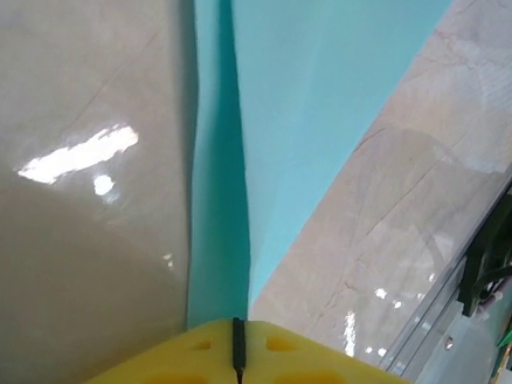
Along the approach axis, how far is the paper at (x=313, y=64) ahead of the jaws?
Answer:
3 cm
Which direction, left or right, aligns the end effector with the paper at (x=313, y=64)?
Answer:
right
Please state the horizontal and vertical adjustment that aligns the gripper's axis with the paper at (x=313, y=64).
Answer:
right: 2 cm and up: 5 cm
